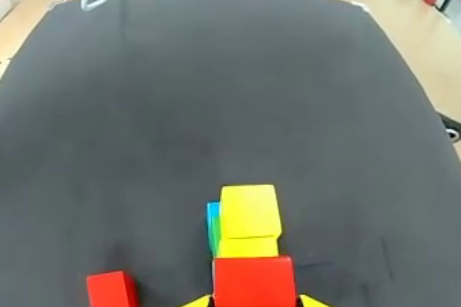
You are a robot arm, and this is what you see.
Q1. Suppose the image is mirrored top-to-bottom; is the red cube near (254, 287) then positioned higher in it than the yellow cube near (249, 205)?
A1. yes

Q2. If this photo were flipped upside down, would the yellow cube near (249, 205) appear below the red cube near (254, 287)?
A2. yes

